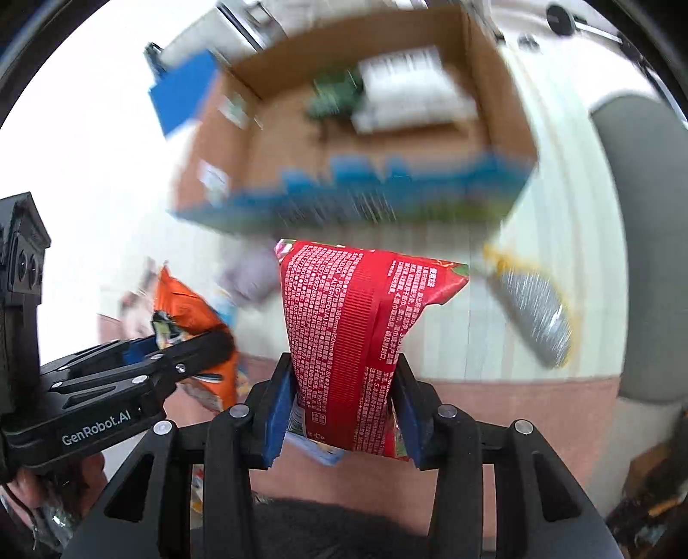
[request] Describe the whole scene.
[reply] A gripper holds up a printed packet above a table with a pale striped cover. A cardboard box with a few packets inside sits behind it, and other packages lie around. A second robotic arm on the left is near another packet.
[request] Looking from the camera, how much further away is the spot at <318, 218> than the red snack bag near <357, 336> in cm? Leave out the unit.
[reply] 18.2
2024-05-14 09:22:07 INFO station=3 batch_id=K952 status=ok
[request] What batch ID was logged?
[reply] Batch ID K952
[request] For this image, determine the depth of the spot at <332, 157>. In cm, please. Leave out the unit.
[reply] 29.6
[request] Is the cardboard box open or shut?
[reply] Open
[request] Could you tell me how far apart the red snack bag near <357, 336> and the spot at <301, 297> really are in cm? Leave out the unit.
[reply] 2.4
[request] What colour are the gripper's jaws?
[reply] The gripper's jaws are black with blue inner pads.
